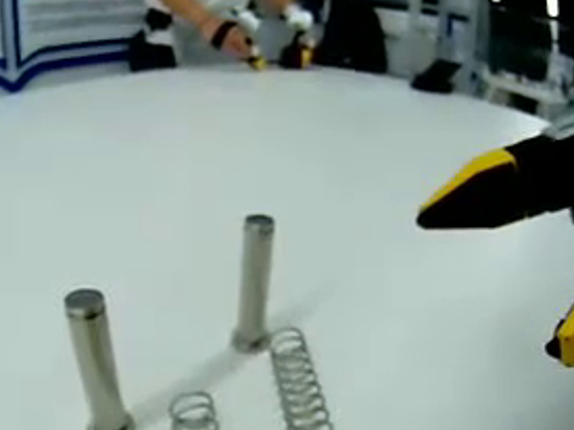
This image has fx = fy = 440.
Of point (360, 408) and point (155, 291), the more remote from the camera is point (155, 291).
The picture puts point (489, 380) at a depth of 179mm.
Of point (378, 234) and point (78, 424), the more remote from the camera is point (378, 234).
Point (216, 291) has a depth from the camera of 220mm.
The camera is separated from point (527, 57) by 4335mm.
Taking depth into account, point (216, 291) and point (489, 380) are 142mm apart.
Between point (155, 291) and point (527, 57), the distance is 5368mm.
